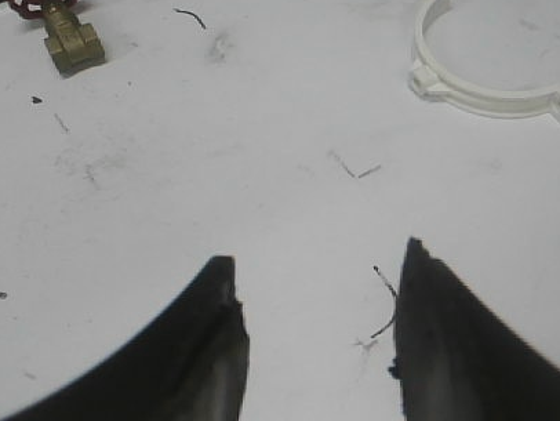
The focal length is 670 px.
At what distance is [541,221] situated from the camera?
0.386 m

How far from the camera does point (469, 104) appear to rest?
1.409 feet

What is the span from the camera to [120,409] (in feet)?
0.246

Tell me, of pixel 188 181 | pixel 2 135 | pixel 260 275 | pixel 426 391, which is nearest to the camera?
pixel 426 391

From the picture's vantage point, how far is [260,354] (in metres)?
0.359

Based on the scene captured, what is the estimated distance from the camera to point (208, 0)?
51.4 cm

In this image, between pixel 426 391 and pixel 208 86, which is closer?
pixel 426 391

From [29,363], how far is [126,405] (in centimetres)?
31.5

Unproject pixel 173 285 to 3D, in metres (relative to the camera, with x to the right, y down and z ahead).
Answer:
(-0.059, 0.041, 0.385)

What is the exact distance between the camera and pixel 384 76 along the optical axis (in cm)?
45.9

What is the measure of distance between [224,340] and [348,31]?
0.414m

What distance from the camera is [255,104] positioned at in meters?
0.453

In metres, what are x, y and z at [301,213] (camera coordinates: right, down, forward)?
(0.013, 0.002, 0.403)

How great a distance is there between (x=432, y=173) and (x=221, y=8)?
0.701ft

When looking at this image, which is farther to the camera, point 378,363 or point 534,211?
point 534,211

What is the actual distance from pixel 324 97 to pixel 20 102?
0.674 feet

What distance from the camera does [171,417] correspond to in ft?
0.255

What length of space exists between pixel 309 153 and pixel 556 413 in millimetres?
358

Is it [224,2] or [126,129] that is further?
[224,2]

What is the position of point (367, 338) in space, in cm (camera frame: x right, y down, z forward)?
(4.6, 6.6, 35.8)

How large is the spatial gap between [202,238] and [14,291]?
4.09 inches

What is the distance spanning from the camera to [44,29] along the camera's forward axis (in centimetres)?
50.5

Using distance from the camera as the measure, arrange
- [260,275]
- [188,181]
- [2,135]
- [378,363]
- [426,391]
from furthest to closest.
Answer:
[2,135] > [188,181] > [260,275] > [378,363] > [426,391]
